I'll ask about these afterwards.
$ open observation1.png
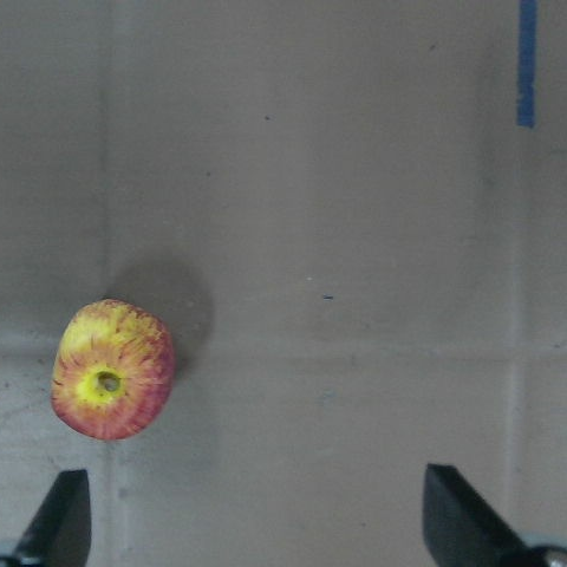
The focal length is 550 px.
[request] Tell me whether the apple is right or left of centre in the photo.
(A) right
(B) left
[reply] B
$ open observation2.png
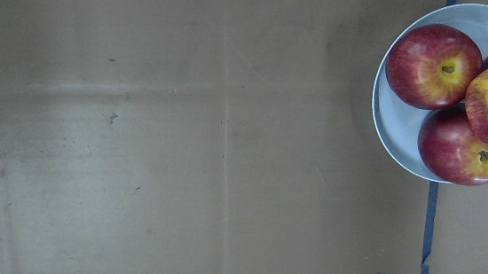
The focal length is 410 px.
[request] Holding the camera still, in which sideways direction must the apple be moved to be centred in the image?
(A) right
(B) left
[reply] B
